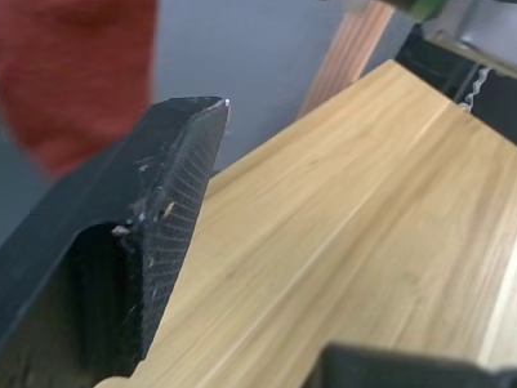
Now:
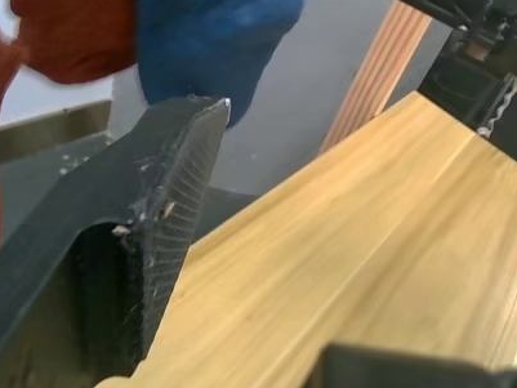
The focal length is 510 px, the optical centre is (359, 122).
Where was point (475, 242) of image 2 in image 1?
[453, 204]
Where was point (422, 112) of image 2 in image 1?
[398, 80]
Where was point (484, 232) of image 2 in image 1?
[461, 194]
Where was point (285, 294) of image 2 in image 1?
[267, 252]
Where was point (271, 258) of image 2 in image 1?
[252, 218]
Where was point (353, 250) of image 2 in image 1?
[334, 210]
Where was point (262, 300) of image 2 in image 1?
[244, 259]
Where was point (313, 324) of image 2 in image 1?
[296, 280]
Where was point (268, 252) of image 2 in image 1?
[249, 212]
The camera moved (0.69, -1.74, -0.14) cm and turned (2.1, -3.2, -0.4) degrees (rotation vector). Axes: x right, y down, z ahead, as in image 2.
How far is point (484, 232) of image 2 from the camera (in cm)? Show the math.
Match in image 1: (461, 194)
Lens distortion: small
With the camera's turn undone = (461, 194) rotated by (-2.1, 3.2, 0.4) degrees = (491, 215)
Disparity in y = 215 - 232 = -17 px
Pixels from centre = 215 - 122 = 93 px
Depth = (focal length * move down - pixels from centre * move ahead) / disparity = (510 * (-1.74) - 93 * (-0.14)) / (-17) = (-887.4 - (-13.02)) / (-17) = -874.38 / (-17) = 51.4 cm
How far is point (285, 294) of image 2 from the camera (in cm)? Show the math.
Match in image 1: (267, 252)
Lens distortion: small
With the camera's turn undone = (267, 252) rotated by (-2.1, 3.2, 0.4) degrees = (294, 270)
Disparity in y = 270 - 294 = -24 px
Pixels from centre = 270 - 122 = 148 px
Depth = (focal length * move down - pixels from centre * move ahead) / disparity = (510 * (-1.74) - 148 * (-0.14)) / (-24) = (-887.4 - (-20.72)) / (-24) = -866.68 / (-24) = 36.1 cm
